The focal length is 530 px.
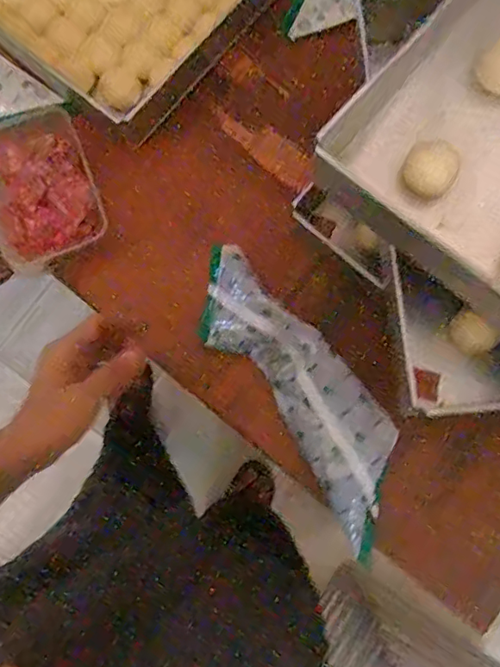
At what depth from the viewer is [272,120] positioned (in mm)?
640

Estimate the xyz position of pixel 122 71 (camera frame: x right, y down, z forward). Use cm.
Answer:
(-15.1, -31.0, 62.8)

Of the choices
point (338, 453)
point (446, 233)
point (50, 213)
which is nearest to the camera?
point (446, 233)

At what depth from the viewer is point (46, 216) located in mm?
597

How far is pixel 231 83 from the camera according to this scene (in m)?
0.619

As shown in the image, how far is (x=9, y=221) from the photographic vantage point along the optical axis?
587 mm

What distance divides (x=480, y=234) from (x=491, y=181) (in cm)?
5.5

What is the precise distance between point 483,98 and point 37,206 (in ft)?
1.569

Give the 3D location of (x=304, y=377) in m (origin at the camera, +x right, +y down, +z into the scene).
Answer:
(0.055, 0.044, 0.535)

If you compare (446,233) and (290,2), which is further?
(290,2)

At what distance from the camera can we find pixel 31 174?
606mm

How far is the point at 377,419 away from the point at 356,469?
2.17 inches

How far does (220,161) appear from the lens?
639mm

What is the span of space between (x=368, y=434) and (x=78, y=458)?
612mm

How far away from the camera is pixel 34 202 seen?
600mm

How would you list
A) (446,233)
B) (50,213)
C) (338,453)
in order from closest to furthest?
(446,233), (338,453), (50,213)

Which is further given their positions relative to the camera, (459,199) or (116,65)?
(116,65)

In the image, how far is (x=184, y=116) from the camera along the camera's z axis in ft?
2.006

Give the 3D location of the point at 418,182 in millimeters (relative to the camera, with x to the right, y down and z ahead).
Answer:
(144, -129, 454)

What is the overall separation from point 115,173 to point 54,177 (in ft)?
0.238

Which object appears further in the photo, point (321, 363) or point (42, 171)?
point (42, 171)

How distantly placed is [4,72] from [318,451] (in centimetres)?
58.1

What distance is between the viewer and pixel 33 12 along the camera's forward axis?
2.086 feet
